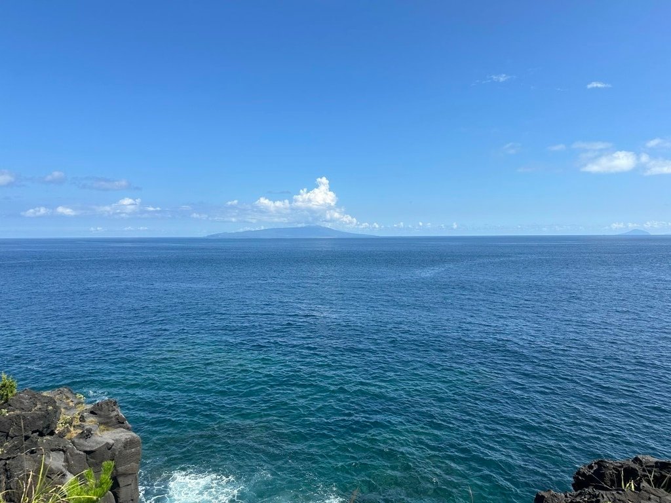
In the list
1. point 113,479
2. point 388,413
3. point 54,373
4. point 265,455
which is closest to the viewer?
point 113,479

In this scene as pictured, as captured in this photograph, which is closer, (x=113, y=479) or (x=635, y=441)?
(x=113, y=479)

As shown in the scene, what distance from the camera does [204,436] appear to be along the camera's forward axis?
156 ft

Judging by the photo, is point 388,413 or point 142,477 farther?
point 388,413

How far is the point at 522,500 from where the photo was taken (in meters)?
36.9

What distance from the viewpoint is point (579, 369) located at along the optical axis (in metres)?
64.6

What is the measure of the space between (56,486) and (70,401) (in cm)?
2330

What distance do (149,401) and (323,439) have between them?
1115 inches

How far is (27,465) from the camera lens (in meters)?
29.4

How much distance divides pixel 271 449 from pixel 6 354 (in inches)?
2397

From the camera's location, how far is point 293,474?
134ft

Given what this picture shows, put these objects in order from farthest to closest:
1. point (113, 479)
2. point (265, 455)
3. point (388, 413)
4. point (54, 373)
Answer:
point (54, 373)
point (388, 413)
point (265, 455)
point (113, 479)

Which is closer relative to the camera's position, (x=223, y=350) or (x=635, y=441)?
(x=635, y=441)

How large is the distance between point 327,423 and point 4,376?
37.0 m

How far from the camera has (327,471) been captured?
41.4 metres

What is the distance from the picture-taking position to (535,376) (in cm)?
6244

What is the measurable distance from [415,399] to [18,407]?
48737 mm

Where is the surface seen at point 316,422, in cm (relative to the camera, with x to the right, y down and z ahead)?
(-261, 2389, 5056)

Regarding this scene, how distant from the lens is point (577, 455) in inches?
1686

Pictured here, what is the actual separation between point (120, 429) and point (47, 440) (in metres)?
6.84

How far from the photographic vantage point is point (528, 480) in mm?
39469

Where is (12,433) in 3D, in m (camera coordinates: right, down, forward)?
(-29.37, 16.55, 32.88)

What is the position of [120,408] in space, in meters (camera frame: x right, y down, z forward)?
(-31.52, 23.05, 53.06)
